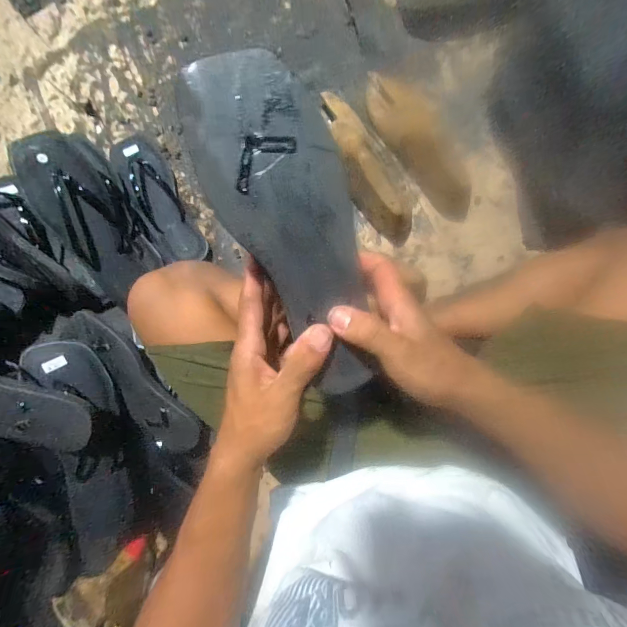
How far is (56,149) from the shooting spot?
457 millimetres

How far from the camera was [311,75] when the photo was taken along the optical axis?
0.54 m

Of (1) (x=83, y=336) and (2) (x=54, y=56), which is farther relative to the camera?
(2) (x=54, y=56)

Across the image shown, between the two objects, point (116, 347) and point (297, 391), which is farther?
point (116, 347)

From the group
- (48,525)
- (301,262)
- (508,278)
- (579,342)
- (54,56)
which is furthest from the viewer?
(54,56)

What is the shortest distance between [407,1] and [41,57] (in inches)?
25.75

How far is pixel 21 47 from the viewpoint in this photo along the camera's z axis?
62.7cm

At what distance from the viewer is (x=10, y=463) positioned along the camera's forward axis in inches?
16.95

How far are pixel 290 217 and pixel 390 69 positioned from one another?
0.46 m

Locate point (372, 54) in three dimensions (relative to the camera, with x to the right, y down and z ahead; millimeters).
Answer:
(92, -405, 524)

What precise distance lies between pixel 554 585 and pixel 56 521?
0.60 meters

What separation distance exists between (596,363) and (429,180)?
0.33 meters

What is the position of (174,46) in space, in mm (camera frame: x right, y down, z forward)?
(-239, -460, 577)

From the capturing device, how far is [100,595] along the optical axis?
481 mm

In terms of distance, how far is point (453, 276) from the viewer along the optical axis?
1.644 ft

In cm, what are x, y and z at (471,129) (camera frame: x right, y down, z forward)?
(23.3, -27.1, 49.6)

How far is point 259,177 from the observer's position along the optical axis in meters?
0.21

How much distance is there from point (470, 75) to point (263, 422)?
1.841ft

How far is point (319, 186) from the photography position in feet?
0.73

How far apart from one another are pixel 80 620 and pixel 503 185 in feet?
2.85

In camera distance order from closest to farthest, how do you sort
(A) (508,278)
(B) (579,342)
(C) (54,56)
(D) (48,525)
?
(B) (579,342) → (A) (508,278) → (D) (48,525) → (C) (54,56)

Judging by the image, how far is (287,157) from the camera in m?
0.21
